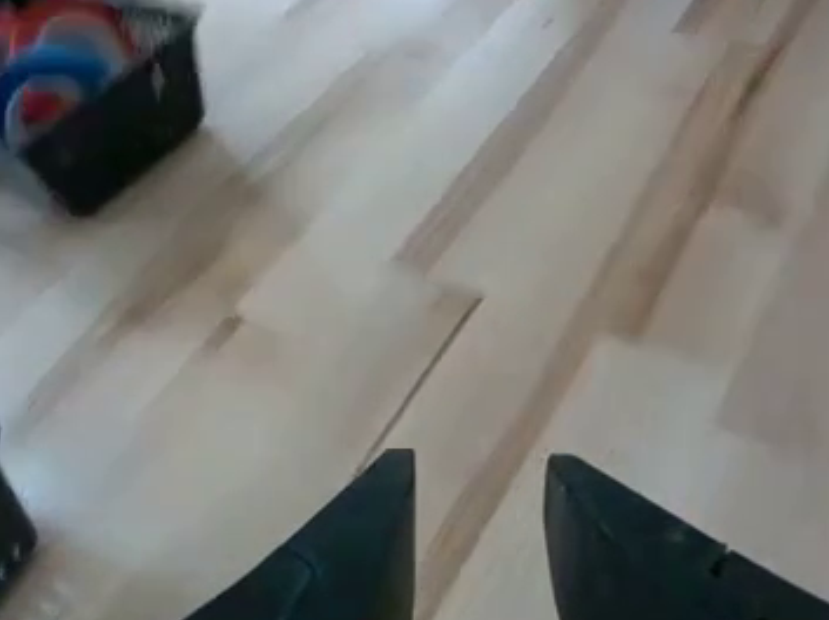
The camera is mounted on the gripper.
To line the tool tip up with the blue roll at (x=38, y=76), do you move up or down in the image? Reply in plain English. Up, in the camera frame.
how far do the fingers have to go forward to get to the blue roll at (x=38, y=76)
(in m) Reply in plain English. Roughly 0.275 m ahead of the tips.
Which direction, left or right, aligns the end effector with the blue roll at (x=38, y=76)? Reply in plain English. I'm going with left.
